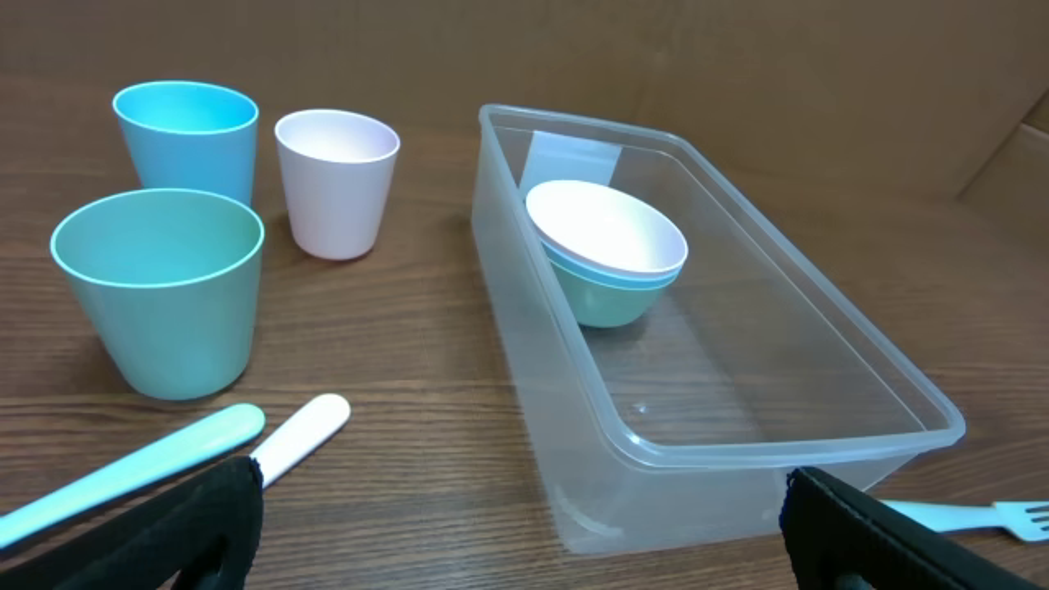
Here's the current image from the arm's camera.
1. If the robot picked up the container at (751, 384), would it need to carry it left or right to reach the white cup at (336, 146)?
Left
2. Is the white cup at (336, 146) too wide to fit in the gripper, which opens to 3 cm? Write 1 for yes and 0 for no.
1
3. Should the container at (751, 384) go down or up in the frame in order to reach the white cup at (336, 146)?
Up
